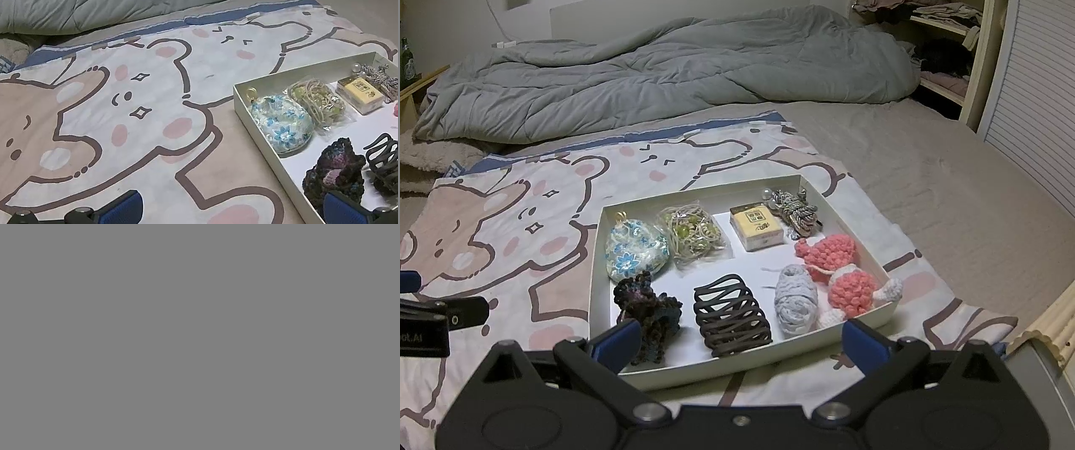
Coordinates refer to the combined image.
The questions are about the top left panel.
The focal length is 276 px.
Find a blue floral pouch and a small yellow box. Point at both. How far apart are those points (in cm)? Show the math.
Blue floral pouch: at (281, 123), depth ≈ 37.7 cm
Small yellow box: at (362, 93), depth ≈ 42.3 cm
Offset across the image ≈ 15.9 cm
Depth offset = 42.3 - 37.7 = 4.6 cm
Total distance = sqrt(offset across the image^2 + depth offset^2) = sqrt(15.9^2 + 4.6^2) = 16.6 cm
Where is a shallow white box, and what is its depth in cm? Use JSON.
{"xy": [270, 154], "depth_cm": 33.8}
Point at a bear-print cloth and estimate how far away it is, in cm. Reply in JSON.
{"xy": [94, 125], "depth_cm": 42.0}
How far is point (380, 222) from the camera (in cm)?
8.3
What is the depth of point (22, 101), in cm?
46.1
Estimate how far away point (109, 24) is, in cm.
70.2
